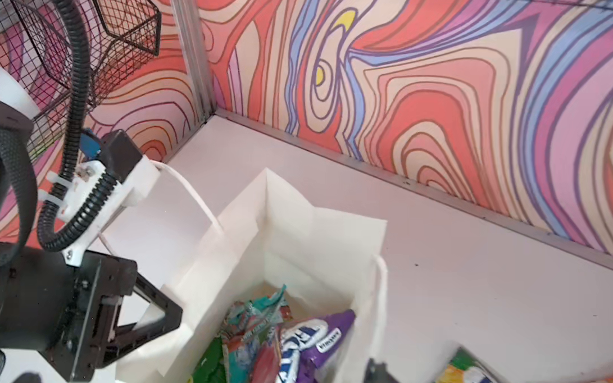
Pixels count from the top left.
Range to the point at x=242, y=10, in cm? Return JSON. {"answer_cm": 66.3}
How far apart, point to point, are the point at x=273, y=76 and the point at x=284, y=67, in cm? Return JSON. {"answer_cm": 3.2}
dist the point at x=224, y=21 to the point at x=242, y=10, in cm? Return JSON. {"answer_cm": 5.0}
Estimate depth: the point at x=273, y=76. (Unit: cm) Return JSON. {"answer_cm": 72.6}
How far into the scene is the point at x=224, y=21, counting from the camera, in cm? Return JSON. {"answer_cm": 69.3}
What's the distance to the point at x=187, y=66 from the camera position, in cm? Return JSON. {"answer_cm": 76.4}
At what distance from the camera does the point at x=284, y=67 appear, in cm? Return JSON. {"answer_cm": 70.4}
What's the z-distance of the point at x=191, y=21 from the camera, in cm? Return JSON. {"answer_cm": 70.4}
